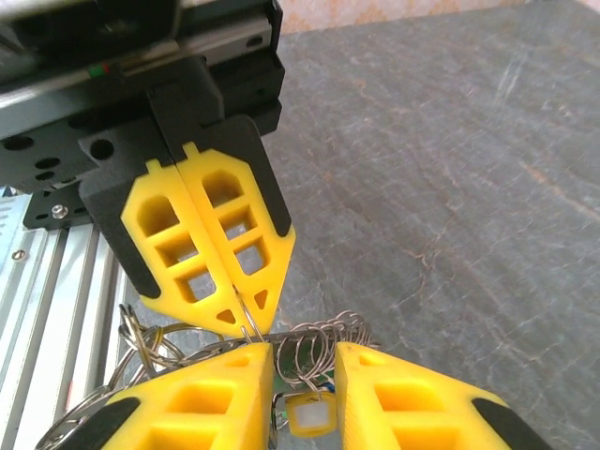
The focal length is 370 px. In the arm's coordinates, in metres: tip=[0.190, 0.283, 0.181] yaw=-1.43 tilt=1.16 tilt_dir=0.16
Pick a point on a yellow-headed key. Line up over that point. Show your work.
Yellow-headed key: at (311, 414)
Going straight down, the gripper lands at: (309, 416)
Gap right in the picture ≈ 0.001 m
Gap up in the picture ≈ 0.001 m
Picture right, in the arm's axes = (cos(yaw), sin(yaw)) = (cos(-1.43), sin(-1.43)) = (0.140, -0.990)
Picture up, in the arm's axes = (-sin(yaw), cos(yaw)) = (0.990, 0.140)
Move = gap right * picture right + gap up * picture up = 0.001 * (0.140, -0.990) + 0.001 * (0.990, 0.140) = (0.001, -0.001) m
Target = tip + move = (0.190, 0.283) + (0.001, -0.001) = (0.191, 0.282) m
Distance to move = sqrt(0.001^2 + (-0.001)^2) = 0.001 m
Lined up before moving (within 0.02 m)? 0.001 < 0.02, so yes
